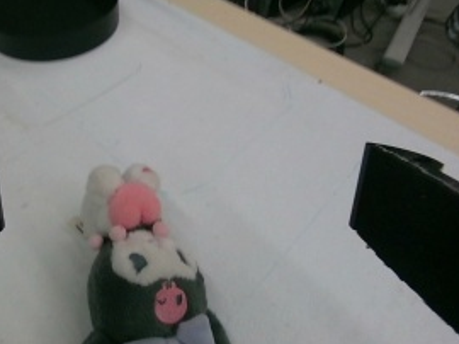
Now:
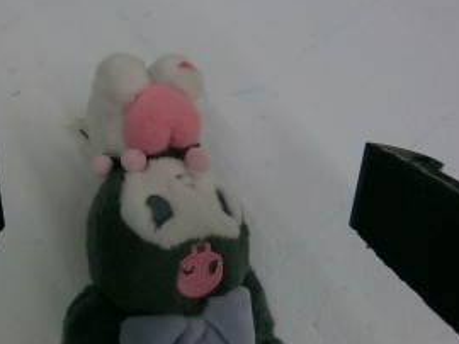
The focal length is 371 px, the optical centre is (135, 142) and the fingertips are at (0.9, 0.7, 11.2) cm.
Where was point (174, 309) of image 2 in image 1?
[155, 332]
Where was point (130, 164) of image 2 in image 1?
[115, 235]
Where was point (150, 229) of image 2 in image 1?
[133, 274]
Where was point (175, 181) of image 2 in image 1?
[147, 244]
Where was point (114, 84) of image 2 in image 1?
[101, 184]
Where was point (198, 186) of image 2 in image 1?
[163, 246]
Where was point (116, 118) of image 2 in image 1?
[103, 207]
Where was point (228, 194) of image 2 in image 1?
[185, 252]
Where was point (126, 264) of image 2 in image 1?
[119, 300]
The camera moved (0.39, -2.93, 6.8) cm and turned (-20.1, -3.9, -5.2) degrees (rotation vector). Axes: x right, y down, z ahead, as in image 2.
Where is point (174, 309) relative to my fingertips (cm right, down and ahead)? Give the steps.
Match in image 1: (155, 332)
Lens distortion: small
Corrected for the turn = (155, 332) rotated by (20.1, 3.9, 5.2) degrees = (167, 190)
Disparity in y = 190 - 309 = -119 px
Pixels from centre = 190 - 142 = 48 px
Depth = (focal length * move down - pixels from centre * move ahead) / disparity = (371 * (-2.93) - 48 * 6.8) / (-119) = (-1087.03 - 326.4) / (-119) = -1413.43 / (-119) = 11.9 cm
Right of the camera = (x - centre x) * depth / focal length = (174 - 135) * 11.9 / 371 = 1.3 cm
Down from the camera = (y - centre y) * depth / focal length = (309 - 142) * 11.9 / 371 = 5.4 cm
Offset = (right, down, depth) - fingertips = (1.3, 5.4, 11.9) - (0.9, 0.7, 11.2) = (0.4, 4.7, 0.7) cm
Between the fingers? no
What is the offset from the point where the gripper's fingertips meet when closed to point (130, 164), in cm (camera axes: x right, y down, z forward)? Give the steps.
Match in image 1: (115, 235)
Lens distortion: small
Corrected for the turn = (115, 235) rotated by (20.1, 3.9, 5.2) degrees = (138, 102)
Disparity in y = 102 - 164 = -62 px
Pixels from centre = 102 - 142 = -40 px
Depth = (focal length * move down - pixels from centre * move ahead) / disparity = (371 * (-2.93) - (-40) * 6.8) / (-62) = (-1087.03 - (-272)) / (-62) = -815.03 / (-62) = 13.1 cm
Right of the camera = (x - centre x) * depth / focal length = (130 - 135) * 13.1 / 371 = -0.2 cm
Down from the camera = (y - centre y) * depth / focal length = (164 - 142) * 13.1 / 371 = 0.8 cm
Offset = (right, down, depth) - fingertips = (-0.2, 0.8, 13.1) - (0.9, 0.7, 11.2) = (-1.1, 0.1, 1.9) cm
Between the fingers? no
